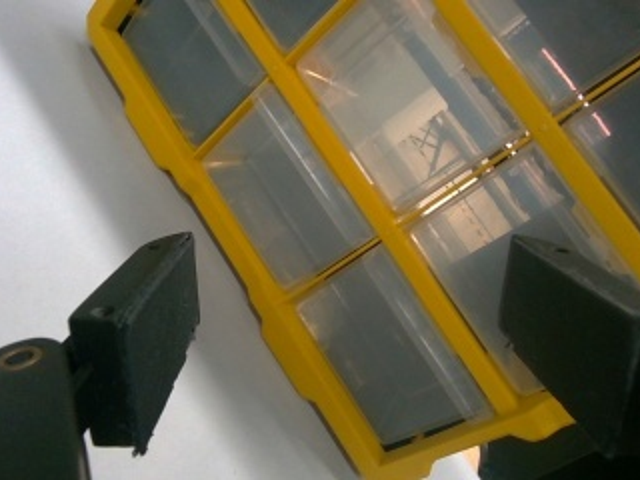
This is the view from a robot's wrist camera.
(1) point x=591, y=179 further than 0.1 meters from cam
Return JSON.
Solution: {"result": true}
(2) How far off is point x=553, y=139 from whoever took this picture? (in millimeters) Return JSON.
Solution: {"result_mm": 211}
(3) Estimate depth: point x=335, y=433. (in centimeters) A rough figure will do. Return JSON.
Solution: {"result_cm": 30}
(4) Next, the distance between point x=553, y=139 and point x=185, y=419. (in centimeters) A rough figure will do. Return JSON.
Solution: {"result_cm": 23}
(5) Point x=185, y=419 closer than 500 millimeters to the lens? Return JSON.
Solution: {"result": true}
